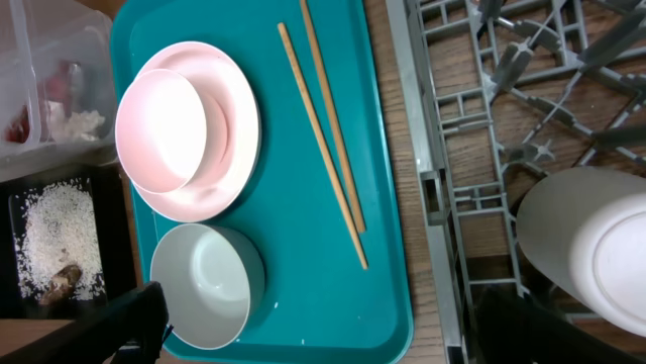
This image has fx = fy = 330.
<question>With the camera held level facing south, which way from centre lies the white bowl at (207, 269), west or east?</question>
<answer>east</answer>
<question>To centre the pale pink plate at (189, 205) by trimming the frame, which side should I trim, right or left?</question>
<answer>right</answer>
